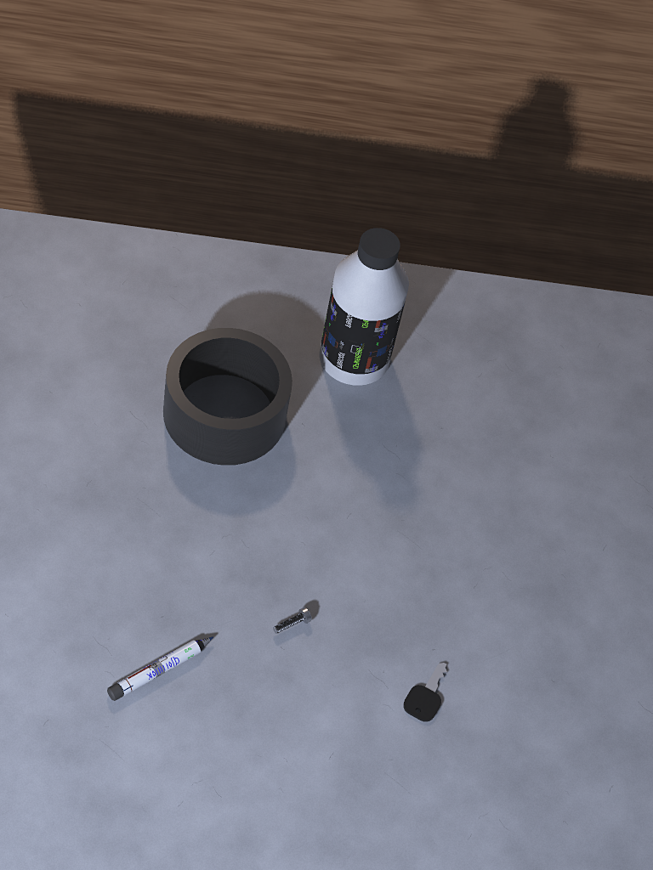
Report the point-to-point distance between the pen at (156,669) and the bolt at (293,620).
[1] 0.19 meters [2] 0.11 meters
=> [2]
In three-dimensional space, how far apart are the point at (473,108) and the key at (425,697)?
[1] 1.24 meters [2] 3.54 meters [3] 2.10 meters [4] 0.73 meters
=> [4]
What's the distance from my viewpoint to the key at (425,697)?
[1] 1.79 meters [2] 1.23 meters [3] 2.61 meters [4] 3.79 meters
=> [2]
Say which is more distant from the camera: the point at (473,108) or the bolt at (293,620).
[1] the point at (473,108) [2] the bolt at (293,620)
=> [1]
